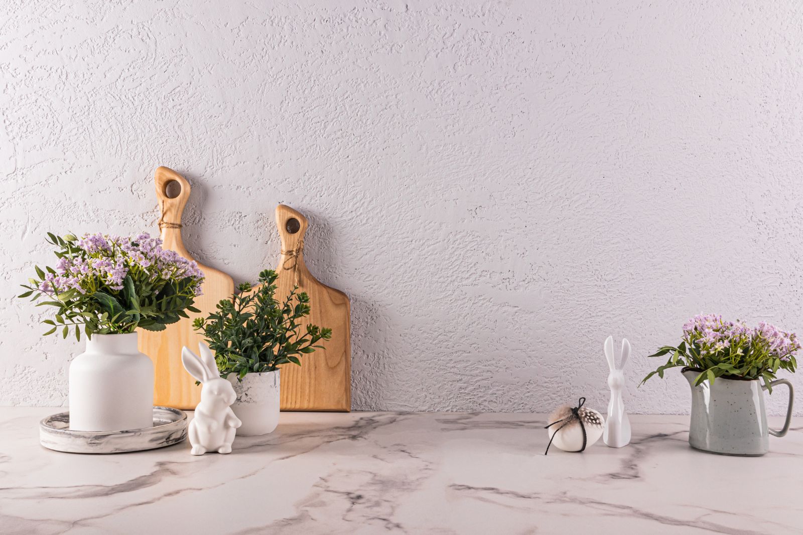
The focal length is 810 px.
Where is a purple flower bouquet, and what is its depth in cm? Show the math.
Pixel: (115, 284)
Endpoints: (23, 286), (200, 284)
Size in the image = sqrt((200 - 23)^2 + (286 - 284)^2) = 177 px
True size: about 21.6 cm
Distance = focal length * true size / size in the image = 810 * 21.6 / 177 = 98.8 cm
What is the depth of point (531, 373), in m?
1.162
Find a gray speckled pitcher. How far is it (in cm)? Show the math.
Pixel: (731, 415)
Endpoints: (691, 408), (789, 426)
Size in the image = sqrt((789 - 691)^2 + (426 - 408)^2) = 100 px
True size: about 11.8 cm
Distance = focal length * true size / size in the image = 810 * 11.8 / 100 = 95.6 cm
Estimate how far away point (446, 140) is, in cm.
117.0
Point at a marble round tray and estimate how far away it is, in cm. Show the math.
Pixel: (113, 438)
Endpoints: (39, 438), (185, 429)
Size in the image = sqrt((185 - 39)^2 + (438 - 429)^2) = 146 px
True size: about 17.6 cm
Distance = focal length * true size / size in the image = 810 * 17.6 / 146 = 97.6 cm
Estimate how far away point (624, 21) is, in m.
1.159
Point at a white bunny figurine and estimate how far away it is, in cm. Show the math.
Pixel: (616, 404)
Endpoints: (612, 336), (617, 447)
Size in the image = sqrt((617 - 612)^2 + (447 - 336)^2) = 111 px
True size: about 13.7 cm
Distance = focal length * true size / size in the image = 810 * 13.7 / 111 = 100.0 cm
